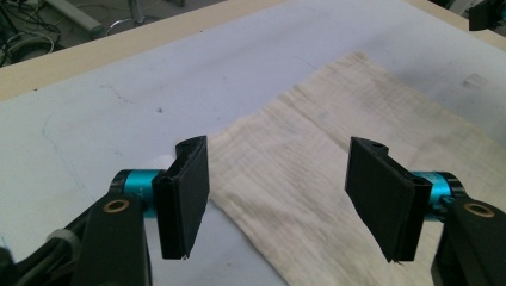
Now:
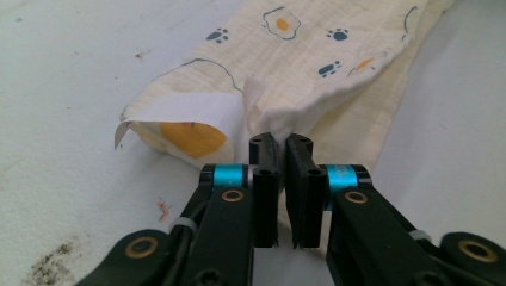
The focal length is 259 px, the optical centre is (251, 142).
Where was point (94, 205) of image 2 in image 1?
out of view
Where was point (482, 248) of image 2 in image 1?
on the gripper
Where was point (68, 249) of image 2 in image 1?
out of view
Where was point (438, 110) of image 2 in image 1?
out of view
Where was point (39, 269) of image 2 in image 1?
out of view
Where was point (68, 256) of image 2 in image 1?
out of view
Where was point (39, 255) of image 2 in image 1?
out of view
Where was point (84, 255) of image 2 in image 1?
out of view
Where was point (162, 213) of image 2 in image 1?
out of view
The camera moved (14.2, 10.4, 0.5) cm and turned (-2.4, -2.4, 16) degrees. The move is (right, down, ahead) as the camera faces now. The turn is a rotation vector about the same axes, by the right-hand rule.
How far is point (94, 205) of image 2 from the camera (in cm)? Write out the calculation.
Match in image 1: out of view, so can't triangulate
Estimated depth ~ 13.4 cm
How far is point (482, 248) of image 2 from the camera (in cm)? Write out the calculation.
Match in image 1: it moves with the camera, so can't triangulate
Estimated depth ~ 5.5 cm
